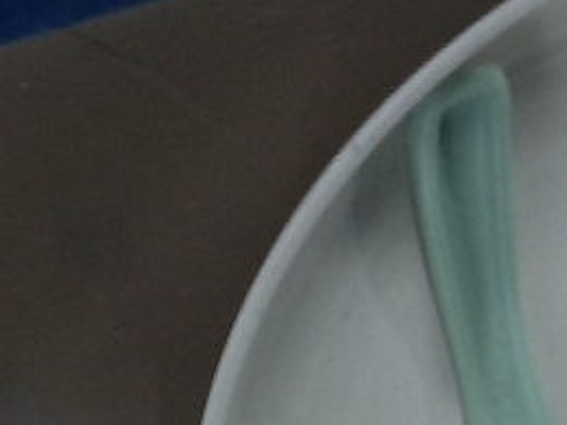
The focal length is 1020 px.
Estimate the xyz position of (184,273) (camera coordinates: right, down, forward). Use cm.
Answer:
(-1.9, 1.2, 19.1)

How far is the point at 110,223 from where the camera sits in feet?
0.606

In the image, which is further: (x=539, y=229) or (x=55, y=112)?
(x=539, y=229)

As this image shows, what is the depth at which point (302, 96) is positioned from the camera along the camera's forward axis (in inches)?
7.44

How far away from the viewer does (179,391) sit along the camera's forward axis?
0.197m

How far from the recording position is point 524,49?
7.46 inches

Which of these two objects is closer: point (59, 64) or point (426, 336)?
point (59, 64)

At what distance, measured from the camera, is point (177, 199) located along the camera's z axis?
187mm

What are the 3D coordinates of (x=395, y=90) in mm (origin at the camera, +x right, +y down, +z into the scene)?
(21, -22, 194)

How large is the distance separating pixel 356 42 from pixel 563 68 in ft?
0.127

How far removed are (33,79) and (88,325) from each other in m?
0.047

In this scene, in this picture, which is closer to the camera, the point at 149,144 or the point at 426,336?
the point at 149,144

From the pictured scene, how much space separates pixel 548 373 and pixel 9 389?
0.355 feet

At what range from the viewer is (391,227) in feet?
0.642

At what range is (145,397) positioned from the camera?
19.5 centimetres

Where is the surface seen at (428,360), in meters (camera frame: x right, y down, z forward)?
(0.029, 0.030, 0.205)

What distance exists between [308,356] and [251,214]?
3.0 cm

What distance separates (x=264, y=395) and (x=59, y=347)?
40 millimetres

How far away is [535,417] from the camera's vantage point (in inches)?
8.13

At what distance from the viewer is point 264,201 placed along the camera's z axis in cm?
19.2
